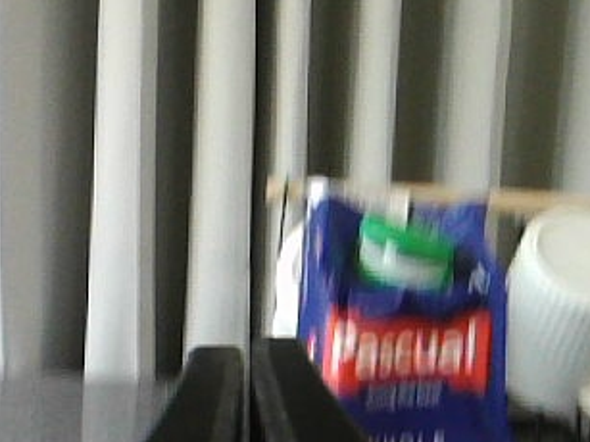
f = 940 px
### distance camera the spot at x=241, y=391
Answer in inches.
Approx. 4.2 inches

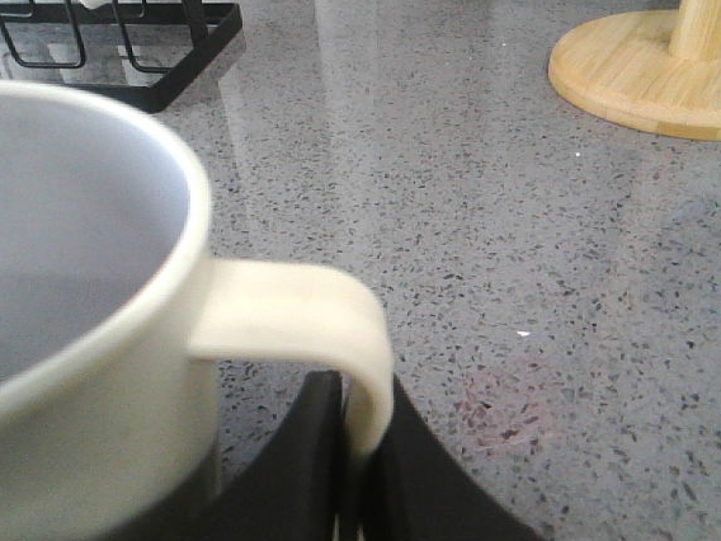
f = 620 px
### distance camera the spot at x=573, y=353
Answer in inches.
Approx. 7.3 inches

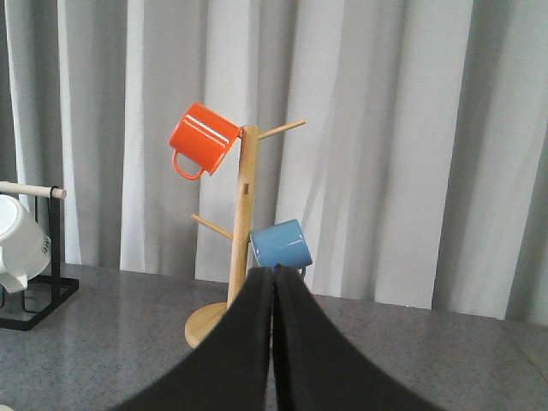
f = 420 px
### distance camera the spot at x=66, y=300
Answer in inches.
Approx. 25.3 inches

